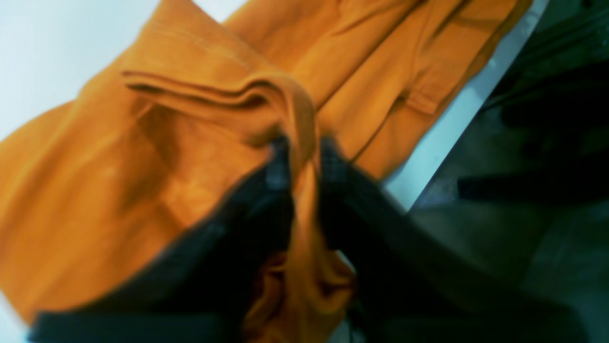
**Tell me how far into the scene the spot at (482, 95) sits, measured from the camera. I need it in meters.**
~0.231 m

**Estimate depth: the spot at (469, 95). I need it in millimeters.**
~225 mm

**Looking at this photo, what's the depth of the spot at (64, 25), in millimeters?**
~143 mm

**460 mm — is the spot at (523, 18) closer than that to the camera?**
Yes

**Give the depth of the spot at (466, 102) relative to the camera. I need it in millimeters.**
~224 mm

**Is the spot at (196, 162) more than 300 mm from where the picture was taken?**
No

